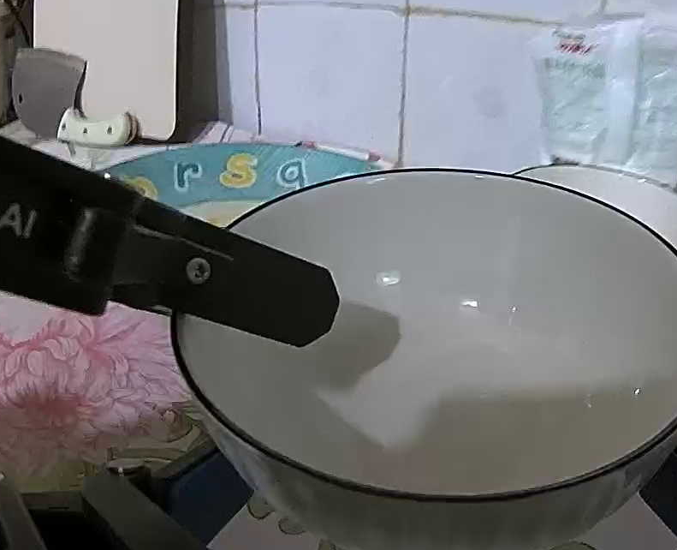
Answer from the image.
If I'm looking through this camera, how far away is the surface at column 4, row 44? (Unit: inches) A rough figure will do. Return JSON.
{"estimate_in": 26}
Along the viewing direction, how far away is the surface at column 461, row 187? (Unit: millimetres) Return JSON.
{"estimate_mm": 169}
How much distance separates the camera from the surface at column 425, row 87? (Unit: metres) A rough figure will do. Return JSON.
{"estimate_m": 0.47}
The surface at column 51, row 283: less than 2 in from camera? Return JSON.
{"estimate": false}
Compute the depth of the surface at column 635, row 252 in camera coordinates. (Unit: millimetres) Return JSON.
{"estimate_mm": 139}
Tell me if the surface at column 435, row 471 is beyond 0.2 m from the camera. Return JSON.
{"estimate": false}
